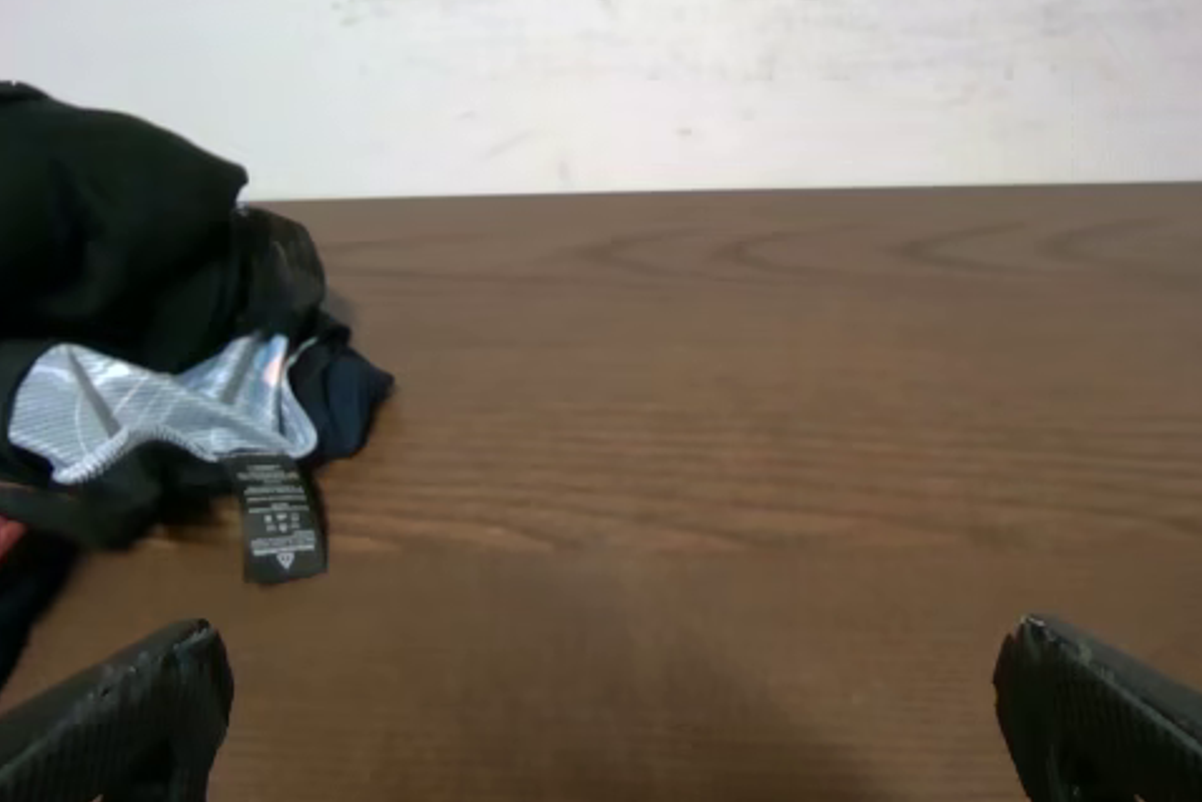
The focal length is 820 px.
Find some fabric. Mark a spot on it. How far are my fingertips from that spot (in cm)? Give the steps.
Where the fingertips would meet: at (609, 662), depth ~ 9.5 cm
Fabric: at (99, 406), depth ~ 27.9 cm
Ahead = object depth - fingertip depth = 27.9 - 9.5 = 18.4 cm
Right of the fingertips ~ -17.7 cm
Down from the fingertips ~ -2.2 cm
Distance = sqrt(ahead**2 + right**2 + down**2) = sqrt(18.4**2 + (-17.7)**2 + (-2.2)**2) = 25.6 cm
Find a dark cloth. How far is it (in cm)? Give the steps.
Position in the image: (340, 385)
Opposite edges: (291, 367), (370, 424)
Apparent size = sqrt((370 - 291)**2 + (424 - 367)**2) = 97 px
Real size ~ 4.2 cm
Depth = focal length * real size / apparent size = 820 * 4.2 / 97 = 35.5 cm
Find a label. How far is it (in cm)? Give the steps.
Position in the image: (285, 534)
Opposite edges: (267, 455), (288, 579)
Apparent size = sqrt((288 - 267)**2 + (579 - 455)**2) = 126 px
Real size ~ 5.0 cm
Depth = focal length * real size / apparent size = 820 * 5.0 / 126 = 32.5 cm
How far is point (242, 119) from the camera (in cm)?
58.3
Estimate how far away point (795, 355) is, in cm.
42.1
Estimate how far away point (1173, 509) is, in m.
0.324
